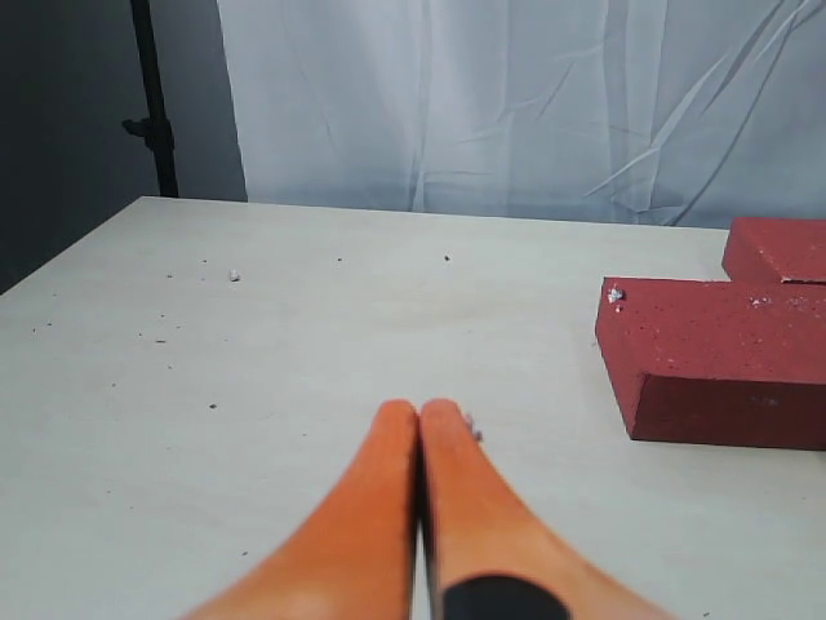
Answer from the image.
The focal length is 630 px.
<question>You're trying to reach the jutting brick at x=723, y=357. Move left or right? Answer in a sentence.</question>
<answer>Aligning the TCP with the jutting brick at x=723, y=357 requires a shift to the right.</answer>
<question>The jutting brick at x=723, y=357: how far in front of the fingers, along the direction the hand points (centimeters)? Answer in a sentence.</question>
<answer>The approach-axis offset between the TCP and the jutting brick at x=723, y=357 is 24.5 centimeters.</answer>
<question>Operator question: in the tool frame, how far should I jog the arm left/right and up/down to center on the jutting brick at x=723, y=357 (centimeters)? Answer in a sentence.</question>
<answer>It's 18.7 centimeters to the right and 10.7 centimeters down in the gripper's frame.</answer>
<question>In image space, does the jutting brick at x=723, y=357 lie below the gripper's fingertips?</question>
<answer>No.</answer>
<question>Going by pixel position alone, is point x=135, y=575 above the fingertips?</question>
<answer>No.</answer>
